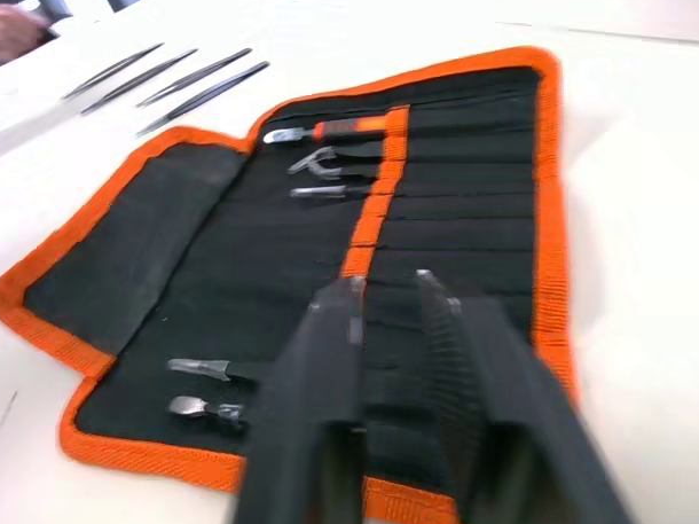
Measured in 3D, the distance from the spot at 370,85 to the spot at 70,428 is 8 inches.
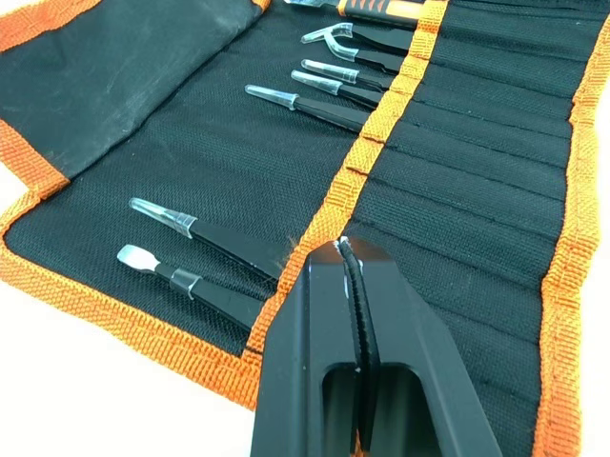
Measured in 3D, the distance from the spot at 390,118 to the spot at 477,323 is 3 inches.
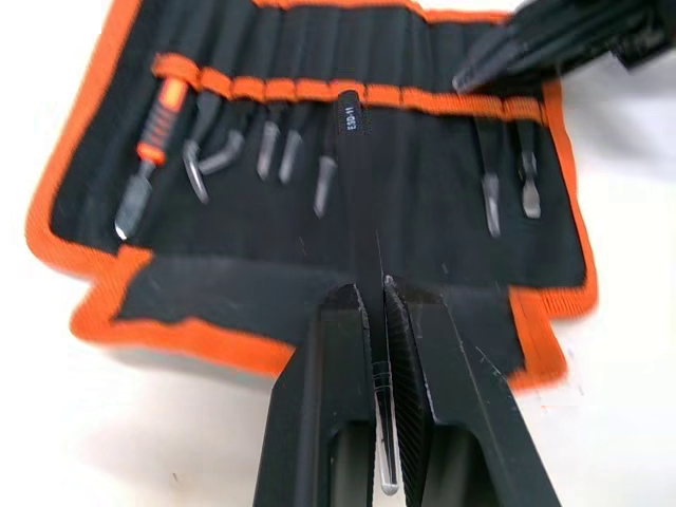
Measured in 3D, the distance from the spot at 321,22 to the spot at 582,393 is 8 inches.
